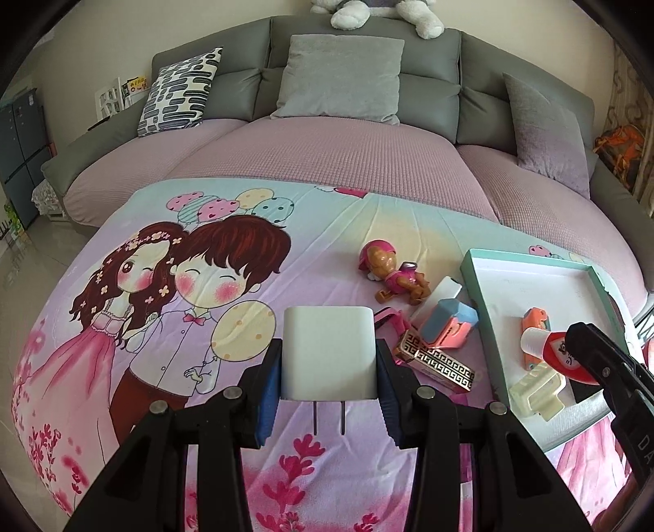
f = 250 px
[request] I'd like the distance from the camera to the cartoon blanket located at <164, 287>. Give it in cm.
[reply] Around 24.5 cm.
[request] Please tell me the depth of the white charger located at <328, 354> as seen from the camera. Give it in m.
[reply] Around 0.099 m.
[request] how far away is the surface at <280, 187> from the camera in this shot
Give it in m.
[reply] Around 0.371 m.
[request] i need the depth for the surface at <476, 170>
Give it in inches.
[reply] Around 22.4 in.
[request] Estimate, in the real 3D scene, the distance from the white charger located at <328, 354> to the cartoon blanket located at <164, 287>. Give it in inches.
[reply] Around 9.4 in.
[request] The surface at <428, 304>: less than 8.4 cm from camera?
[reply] No.
